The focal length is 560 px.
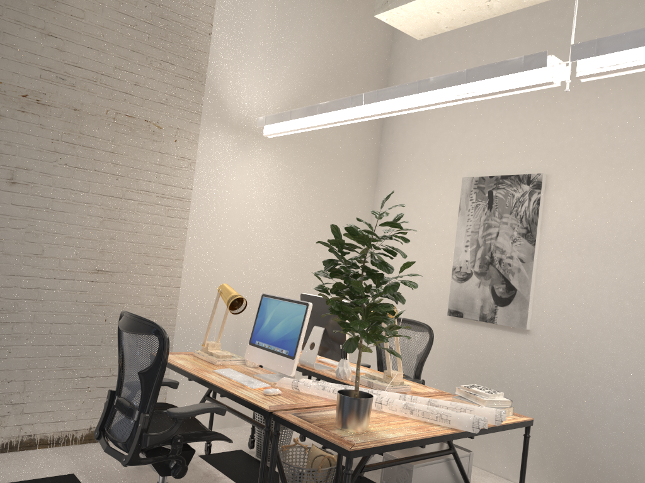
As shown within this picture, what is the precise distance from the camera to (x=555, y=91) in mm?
4252

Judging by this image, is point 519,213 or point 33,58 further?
point 519,213

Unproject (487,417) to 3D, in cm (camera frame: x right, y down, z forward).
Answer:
(82, 84, 278)

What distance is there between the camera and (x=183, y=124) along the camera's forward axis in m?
4.27

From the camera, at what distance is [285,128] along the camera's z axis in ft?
13.6

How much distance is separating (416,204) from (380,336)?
2.97m

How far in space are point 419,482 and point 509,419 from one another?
58cm

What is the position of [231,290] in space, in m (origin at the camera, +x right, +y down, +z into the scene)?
(-0.58, 0.26, 3.57)

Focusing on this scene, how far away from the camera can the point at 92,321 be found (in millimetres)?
3913

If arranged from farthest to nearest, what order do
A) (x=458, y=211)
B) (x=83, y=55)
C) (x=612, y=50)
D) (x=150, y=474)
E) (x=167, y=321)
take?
(x=458, y=211) > (x=167, y=321) > (x=83, y=55) > (x=150, y=474) > (x=612, y=50)

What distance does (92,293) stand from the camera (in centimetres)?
390

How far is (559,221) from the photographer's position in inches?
162

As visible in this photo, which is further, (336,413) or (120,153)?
(120,153)

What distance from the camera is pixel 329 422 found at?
2506mm

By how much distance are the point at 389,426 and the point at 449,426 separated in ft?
0.99

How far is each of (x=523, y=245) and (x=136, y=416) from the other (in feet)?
9.92

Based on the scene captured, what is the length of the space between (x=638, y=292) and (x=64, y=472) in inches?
150

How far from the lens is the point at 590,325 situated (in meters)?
3.86

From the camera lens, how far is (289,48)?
486 cm

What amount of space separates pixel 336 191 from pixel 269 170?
30.4 inches

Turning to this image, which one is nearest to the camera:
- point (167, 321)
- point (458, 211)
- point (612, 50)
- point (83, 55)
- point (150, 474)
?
point (612, 50)

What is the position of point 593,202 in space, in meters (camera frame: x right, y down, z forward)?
(1.91, -0.33, 3.94)

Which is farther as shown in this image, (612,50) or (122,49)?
(122,49)
